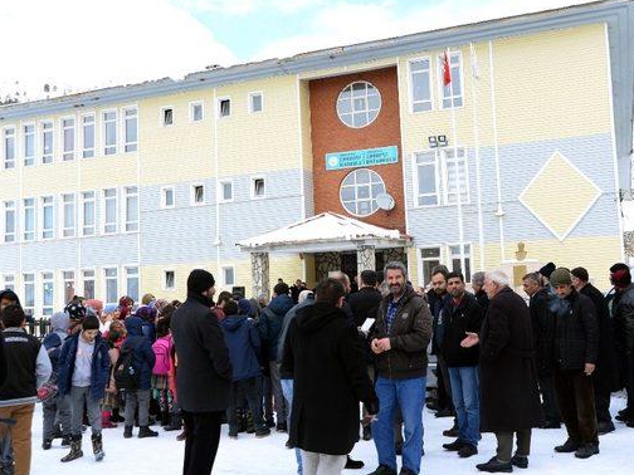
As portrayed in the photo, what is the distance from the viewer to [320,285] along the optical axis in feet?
15.7

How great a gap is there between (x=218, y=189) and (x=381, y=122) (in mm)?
5923

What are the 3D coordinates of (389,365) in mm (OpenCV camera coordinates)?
(640, 1129, 6063)

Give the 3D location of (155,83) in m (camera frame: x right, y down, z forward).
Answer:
(-5.57, -5.31, 23.58)

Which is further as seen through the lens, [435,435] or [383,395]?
[435,435]

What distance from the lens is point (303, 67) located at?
2196cm

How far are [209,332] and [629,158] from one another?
31.0 meters

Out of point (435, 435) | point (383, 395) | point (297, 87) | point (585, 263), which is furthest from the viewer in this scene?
point (297, 87)

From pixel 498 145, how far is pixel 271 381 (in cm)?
1276

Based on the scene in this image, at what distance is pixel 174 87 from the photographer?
23.7m

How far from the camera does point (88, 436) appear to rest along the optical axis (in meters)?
9.17

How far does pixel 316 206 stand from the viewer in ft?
73.5

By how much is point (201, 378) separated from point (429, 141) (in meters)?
15.5

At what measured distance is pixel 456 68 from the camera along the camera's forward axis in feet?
65.9

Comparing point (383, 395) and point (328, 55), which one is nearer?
point (383, 395)

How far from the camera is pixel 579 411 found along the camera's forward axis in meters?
6.69

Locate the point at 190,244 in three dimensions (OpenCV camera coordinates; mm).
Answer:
(-4304, 235, 23337)

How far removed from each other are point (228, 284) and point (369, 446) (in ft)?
51.6

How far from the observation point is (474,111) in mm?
19741

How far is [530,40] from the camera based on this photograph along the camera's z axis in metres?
19.2

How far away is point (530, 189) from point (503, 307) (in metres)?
13.6

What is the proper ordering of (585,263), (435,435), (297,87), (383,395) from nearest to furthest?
(383,395)
(435,435)
(585,263)
(297,87)

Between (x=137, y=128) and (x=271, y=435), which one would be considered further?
(x=137, y=128)
